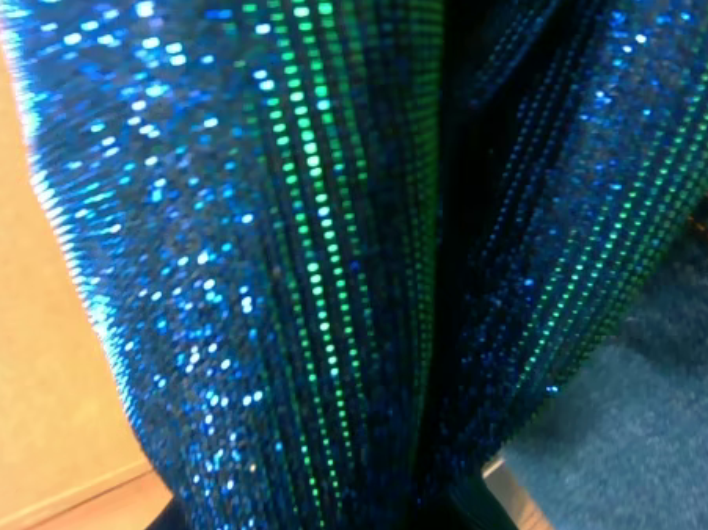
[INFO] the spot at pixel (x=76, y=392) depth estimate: 53.5 cm
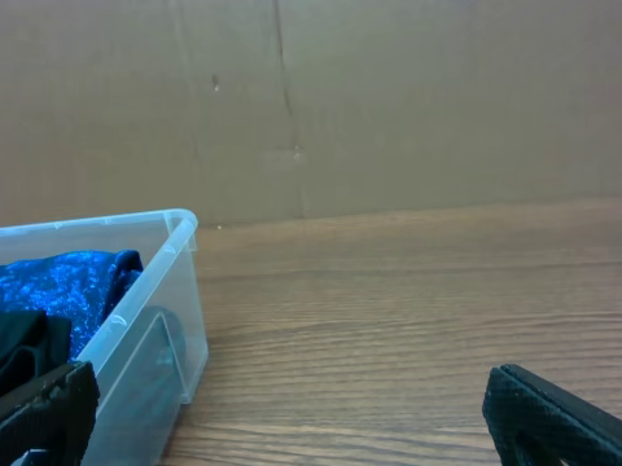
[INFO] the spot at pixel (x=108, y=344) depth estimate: 21.1 cm
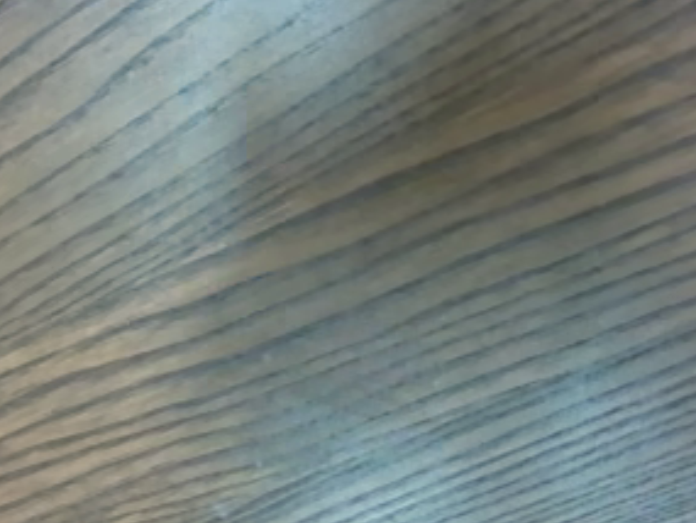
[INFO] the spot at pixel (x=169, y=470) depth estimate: 23.1 cm
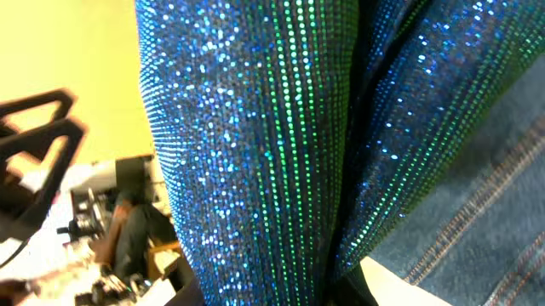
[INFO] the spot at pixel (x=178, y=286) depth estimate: 39.3 cm
